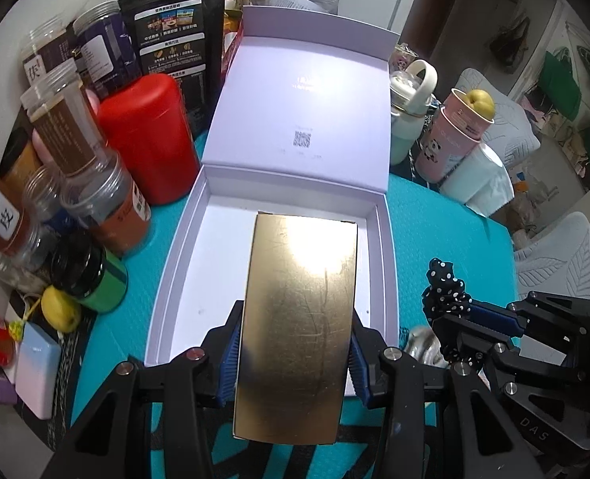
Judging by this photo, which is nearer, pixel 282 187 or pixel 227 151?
pixel 227 151

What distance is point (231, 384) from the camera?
0.077 metres

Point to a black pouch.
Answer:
[173,35]

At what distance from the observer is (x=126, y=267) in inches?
9.59

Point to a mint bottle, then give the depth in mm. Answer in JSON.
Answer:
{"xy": [408, 106], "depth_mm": 278}

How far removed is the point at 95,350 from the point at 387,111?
0.470 metres

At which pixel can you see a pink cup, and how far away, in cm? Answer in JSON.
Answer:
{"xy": [454, 141], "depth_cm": 30.5}

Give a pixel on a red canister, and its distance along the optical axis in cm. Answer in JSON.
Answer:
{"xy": [145, 138], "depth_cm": 20.0}

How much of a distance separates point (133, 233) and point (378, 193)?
288 millimetres

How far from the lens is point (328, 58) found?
0.271 metres

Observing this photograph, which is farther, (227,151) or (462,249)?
(462,249)

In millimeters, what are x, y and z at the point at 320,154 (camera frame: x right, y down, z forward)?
(30, -98, 267)

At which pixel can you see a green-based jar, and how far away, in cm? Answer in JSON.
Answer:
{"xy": [93, 278], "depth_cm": 17.5}

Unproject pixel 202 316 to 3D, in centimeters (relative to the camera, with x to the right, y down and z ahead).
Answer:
(-9.6, 8.0, 23.2)

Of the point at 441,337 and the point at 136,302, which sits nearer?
the point at 441,337

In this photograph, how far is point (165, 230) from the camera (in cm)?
27.4

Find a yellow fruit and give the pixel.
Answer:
[478, 102]

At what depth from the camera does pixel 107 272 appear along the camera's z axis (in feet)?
0.637

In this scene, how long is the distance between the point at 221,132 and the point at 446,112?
335 millimetres

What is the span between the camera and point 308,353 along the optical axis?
8.7 centimetres

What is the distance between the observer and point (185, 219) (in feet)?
0.764

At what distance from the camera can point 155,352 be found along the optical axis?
0.557 feet

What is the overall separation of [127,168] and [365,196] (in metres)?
0.280
